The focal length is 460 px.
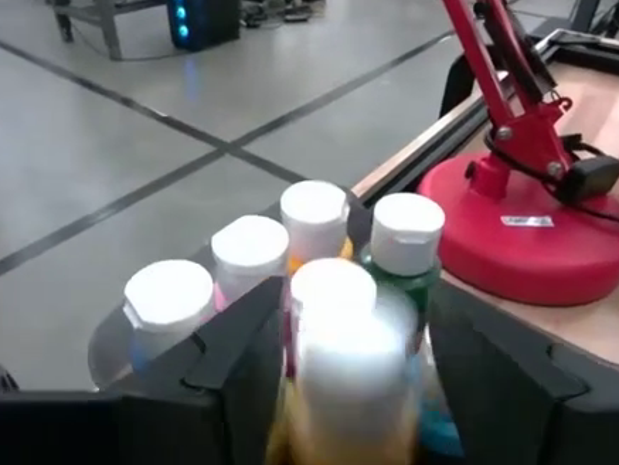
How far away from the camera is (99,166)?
2.01m

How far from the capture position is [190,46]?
3143 millimetres

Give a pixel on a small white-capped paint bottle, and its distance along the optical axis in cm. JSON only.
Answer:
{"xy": [340, 350], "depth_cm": 12.4}

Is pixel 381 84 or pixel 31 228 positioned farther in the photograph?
pixel 381 84

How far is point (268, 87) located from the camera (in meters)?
2.74

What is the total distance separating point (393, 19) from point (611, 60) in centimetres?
376.3

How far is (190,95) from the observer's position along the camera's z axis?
2.62 m

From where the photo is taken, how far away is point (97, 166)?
2.01m

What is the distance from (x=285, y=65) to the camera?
9.920 ft

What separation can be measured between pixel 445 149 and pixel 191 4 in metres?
3.08

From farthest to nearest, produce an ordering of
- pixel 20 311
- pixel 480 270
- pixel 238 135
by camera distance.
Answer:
pixel 238 135
pixel 20 311
pixel 480 270

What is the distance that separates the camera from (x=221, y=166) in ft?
6.66

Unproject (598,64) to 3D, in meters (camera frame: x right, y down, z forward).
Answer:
(0.393, -0.229, 0.610)

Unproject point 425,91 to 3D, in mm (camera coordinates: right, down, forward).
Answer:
(698, -847, 2733)

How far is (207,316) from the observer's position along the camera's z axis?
0.14 meters

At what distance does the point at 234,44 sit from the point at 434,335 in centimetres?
356.4

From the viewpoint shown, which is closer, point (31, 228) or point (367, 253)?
point (367, 253)

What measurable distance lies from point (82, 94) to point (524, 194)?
2794mm
